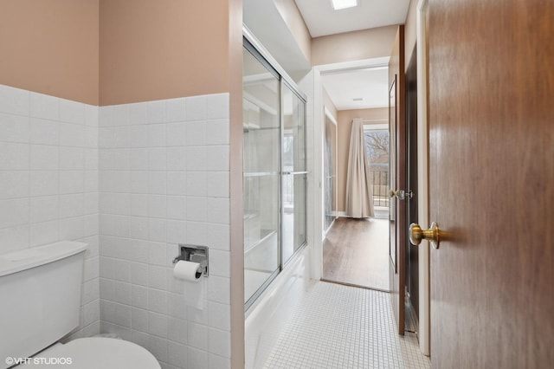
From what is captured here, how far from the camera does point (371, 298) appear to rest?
2369 mm

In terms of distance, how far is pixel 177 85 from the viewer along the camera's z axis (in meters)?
1.20

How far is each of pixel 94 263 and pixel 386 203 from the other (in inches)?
252

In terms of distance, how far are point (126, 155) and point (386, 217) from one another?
5.71m

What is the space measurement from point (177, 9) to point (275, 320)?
182cm

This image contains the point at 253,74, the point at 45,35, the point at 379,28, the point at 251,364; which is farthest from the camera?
the point at 379,28

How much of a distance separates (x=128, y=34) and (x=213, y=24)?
1.54 ft

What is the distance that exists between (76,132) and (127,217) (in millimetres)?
457

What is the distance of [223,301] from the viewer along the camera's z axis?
3.72ft

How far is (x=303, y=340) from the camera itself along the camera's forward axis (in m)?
1.80

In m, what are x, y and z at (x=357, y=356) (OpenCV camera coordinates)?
(0.49, 1.04, 1.65)

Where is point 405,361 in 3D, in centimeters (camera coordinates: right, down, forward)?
(76, 105, 161)

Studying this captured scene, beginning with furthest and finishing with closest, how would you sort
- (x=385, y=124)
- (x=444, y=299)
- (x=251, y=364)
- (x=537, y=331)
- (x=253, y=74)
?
(x=385, y=124) > (x=253, y=74) > (x=251, y=364) > (x=444, y=299) > (x=537, y=331)

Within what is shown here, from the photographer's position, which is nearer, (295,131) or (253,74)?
(253,74)

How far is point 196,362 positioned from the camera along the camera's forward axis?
3.89 ft

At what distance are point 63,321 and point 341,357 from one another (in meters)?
1.46

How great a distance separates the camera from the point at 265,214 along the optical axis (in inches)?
81.4

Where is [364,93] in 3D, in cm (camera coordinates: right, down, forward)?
(157, -162, 485)

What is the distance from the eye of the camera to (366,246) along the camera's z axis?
3.91m

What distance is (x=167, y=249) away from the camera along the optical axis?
48.5 inches

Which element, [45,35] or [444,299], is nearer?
[444,299]

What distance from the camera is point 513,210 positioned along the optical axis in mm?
387

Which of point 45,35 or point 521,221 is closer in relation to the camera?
point 521,221
